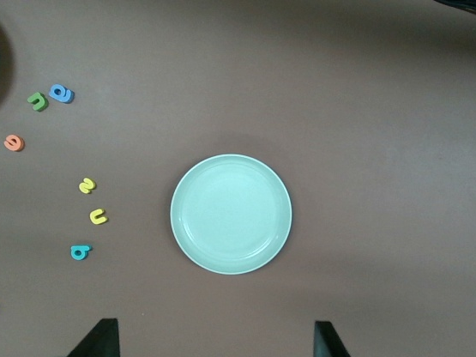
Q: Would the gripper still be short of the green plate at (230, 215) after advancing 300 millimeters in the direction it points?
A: yes
